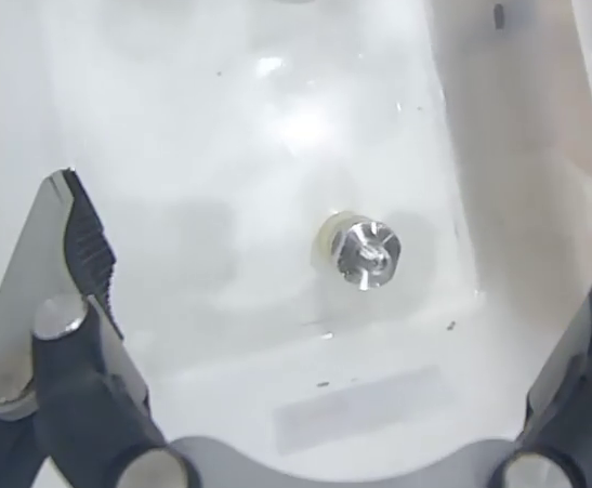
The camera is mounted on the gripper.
Determine whether the spot at (173, 324) is positioned at a distance of less than 200 millimetres from the camera.
=> no
Calculate the distance from the spot at (165, 124) to the spot at (173, 324). Roughly is fine. Reply in plain English.
=> It comes to 84 millimetres.
From where this photo was taken, how far away is the spot at (165, 124)? Roughly is fine. Reply in plain English.
=> I'd estimate 225 millimetres.
